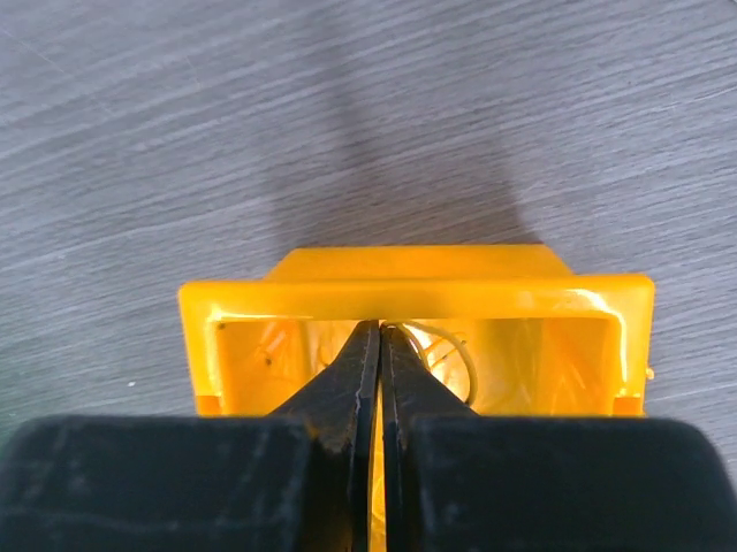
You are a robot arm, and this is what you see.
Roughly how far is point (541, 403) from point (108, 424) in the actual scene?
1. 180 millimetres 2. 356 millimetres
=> 1
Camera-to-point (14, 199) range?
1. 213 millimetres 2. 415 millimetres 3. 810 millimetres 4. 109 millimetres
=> 1
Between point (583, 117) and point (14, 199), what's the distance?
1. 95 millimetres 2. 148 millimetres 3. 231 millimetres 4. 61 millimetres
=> 3
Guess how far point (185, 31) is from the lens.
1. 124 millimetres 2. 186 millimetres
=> 2
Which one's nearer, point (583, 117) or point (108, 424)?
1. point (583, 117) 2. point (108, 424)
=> 2
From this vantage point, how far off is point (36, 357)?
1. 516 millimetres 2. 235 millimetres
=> 2
